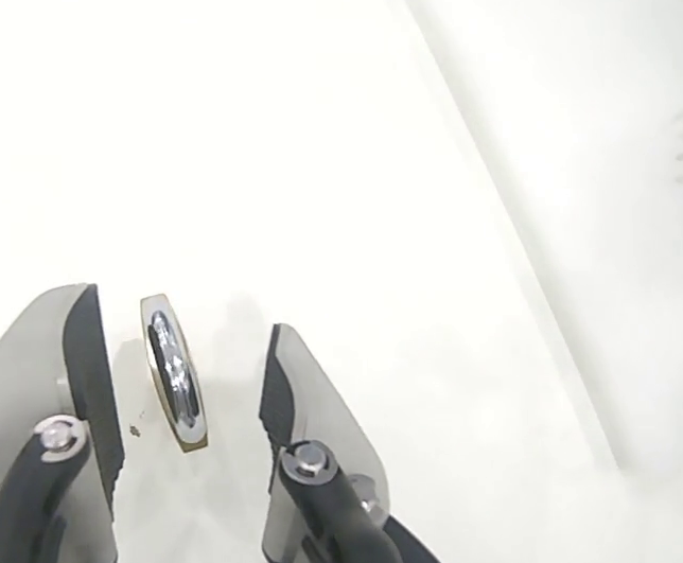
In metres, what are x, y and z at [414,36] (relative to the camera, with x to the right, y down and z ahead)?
(0.026, -0.092, 0.215)

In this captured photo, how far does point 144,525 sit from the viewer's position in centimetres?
15.0

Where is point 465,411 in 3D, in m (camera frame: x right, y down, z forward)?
(0.042, 0.046, 0.190)

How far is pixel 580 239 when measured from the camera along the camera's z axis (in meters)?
0.215

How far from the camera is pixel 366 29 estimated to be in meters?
0.210

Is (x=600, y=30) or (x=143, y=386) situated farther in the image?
(x=600, y=30)

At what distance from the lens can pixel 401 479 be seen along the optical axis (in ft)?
0.586

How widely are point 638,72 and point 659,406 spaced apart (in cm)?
13.0

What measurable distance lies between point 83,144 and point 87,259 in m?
0.042

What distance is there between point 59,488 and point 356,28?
195 millimetres

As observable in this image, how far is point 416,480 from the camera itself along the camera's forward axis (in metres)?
0.180

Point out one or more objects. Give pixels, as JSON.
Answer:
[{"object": "brass padlock", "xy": [172, 383]}]

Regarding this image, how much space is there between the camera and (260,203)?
0.604ft

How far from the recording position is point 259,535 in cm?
16.1

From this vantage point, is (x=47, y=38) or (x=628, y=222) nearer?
(x=47, y=38)

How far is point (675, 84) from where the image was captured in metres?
0.242

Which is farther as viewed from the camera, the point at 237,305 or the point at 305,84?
the point at 305,84

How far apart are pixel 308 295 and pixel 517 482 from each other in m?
0.098
